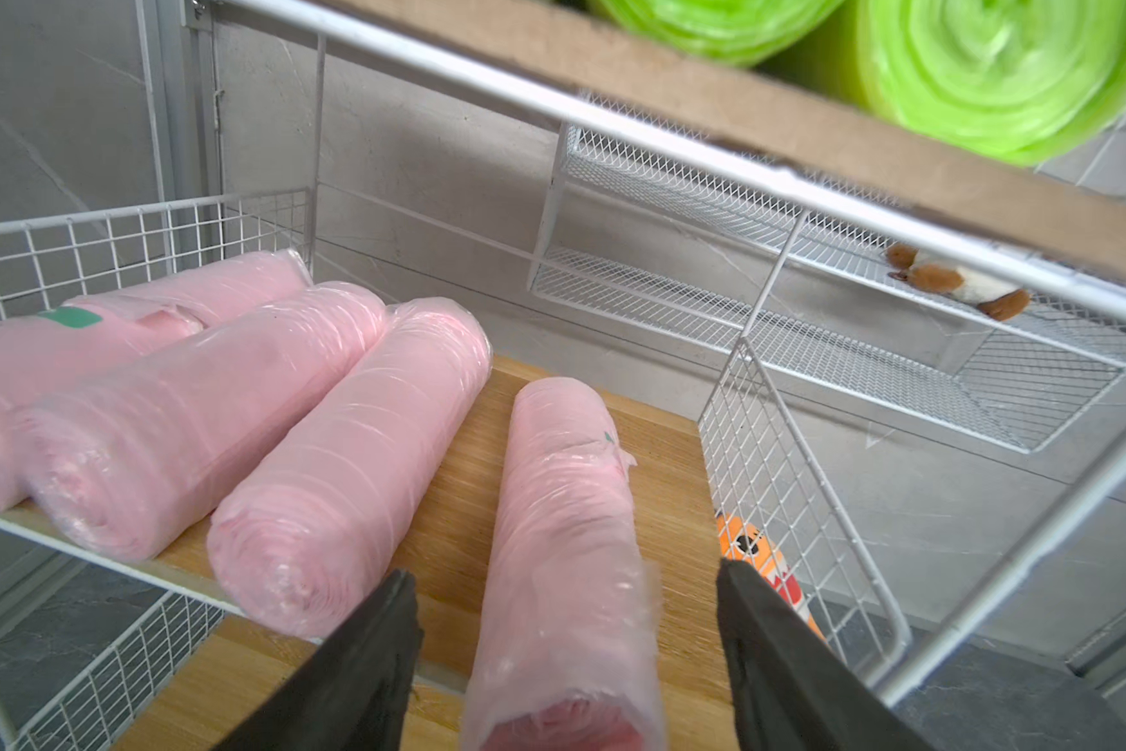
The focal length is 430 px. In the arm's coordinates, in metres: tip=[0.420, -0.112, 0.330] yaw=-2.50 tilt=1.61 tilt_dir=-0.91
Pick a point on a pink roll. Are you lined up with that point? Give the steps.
Pink roll: pixel (564, 508)
Where the gripper would land, going straight down: (550, 638)
Offset right in the image ≈ 0.003 m
Offset up in the image ≈ 0.040 m
Image right, in the arm's axes = (cos(yaw), sin(yaw)) = (cos(-2.50), sin(-2.50)) = (-0.801, -0.598)
Image up, in the arm's axes = (-sin(yaw), cos(yaw)) = (0.598, -0.801)
Move = offset right × image right + offset up × image up = 0.003 × (-0.801, -0.598) + 0.040 × (0.598, -0.801) = (0.022, -0.034) m
New position = tip + move = (0.420, -0.112) + (0.022, -0.034) = (0.442, -0.146) m
Distance to move = √(0.022² + (-0.034)²) = 0.040 m
Lined up (within 0.02 m)? 0.040 ≥ 0.02, so no
